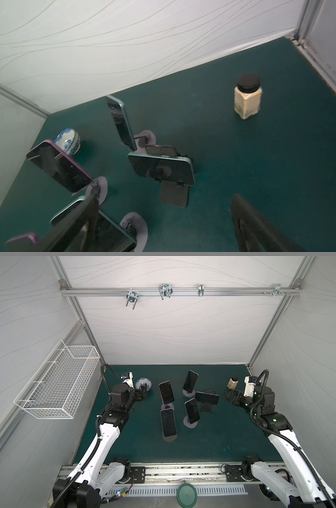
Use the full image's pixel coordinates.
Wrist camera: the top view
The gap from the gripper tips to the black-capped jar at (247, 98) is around 28.8 cm.
